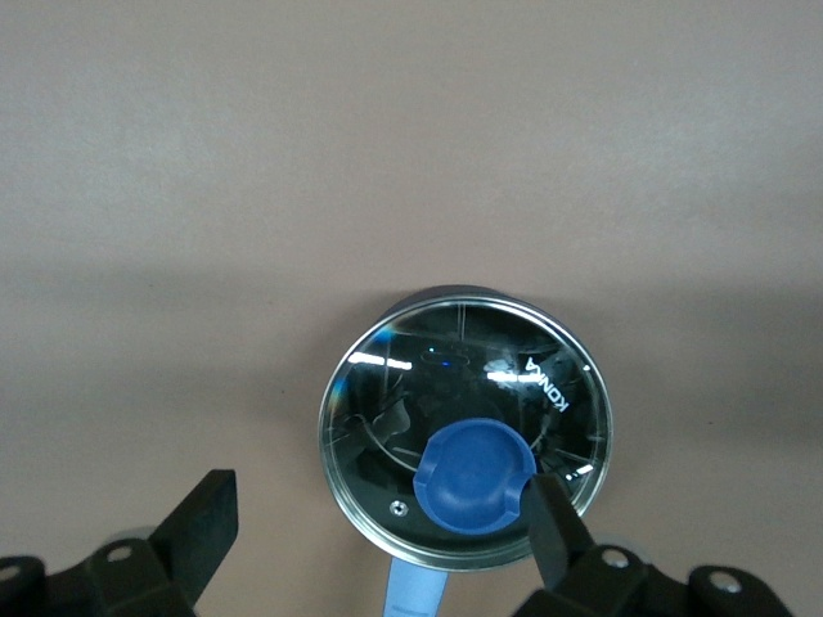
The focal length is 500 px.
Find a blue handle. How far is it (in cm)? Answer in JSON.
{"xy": [414, 598], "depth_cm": 31.5}
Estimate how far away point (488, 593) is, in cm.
40.4
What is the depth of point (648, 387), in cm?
37.6
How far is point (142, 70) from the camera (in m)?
0.34
